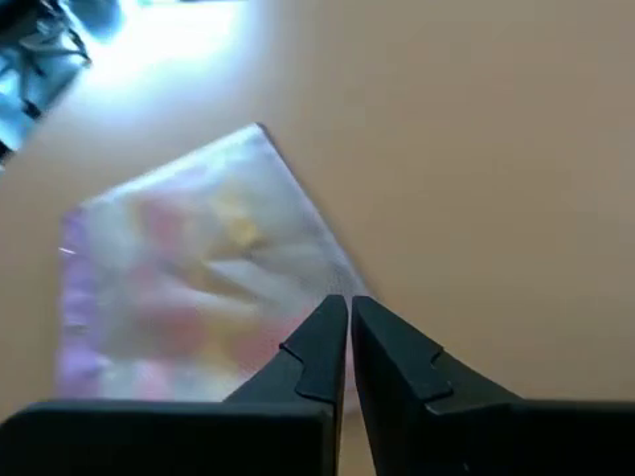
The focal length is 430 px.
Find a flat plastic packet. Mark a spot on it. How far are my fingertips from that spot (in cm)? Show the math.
Where the fingertips would meet: pixel (344, 316), depth ≈ 11.0 cm
Flat plastic packet: pixel (196, 258), depth ≈ 38.7 cm
Forward = object depth - fingertip depth = 38.7 - 11.0 = 27.7 cm
Right of the fingertips ≈ -10.8 cm
Down from the fingertips ≈ -0.4 cm
Distance = sqrt(forward^2 + right^2 + down^2) = sqrt(27.7^2 + (-10.8)^2 + (-0.4)^2) = 29.7 cm
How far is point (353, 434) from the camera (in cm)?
27.7
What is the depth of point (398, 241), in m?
0.352
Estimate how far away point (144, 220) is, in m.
0.442
